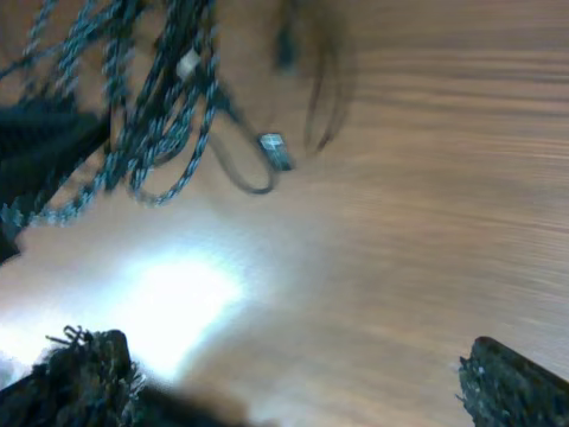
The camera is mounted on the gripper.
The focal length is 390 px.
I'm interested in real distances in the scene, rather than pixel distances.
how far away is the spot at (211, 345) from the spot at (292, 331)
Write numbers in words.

Ten centimetres

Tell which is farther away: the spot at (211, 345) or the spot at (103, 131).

The spot at (211, 345)

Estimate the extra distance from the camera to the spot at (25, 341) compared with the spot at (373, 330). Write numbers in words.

Twenty-six centimetres

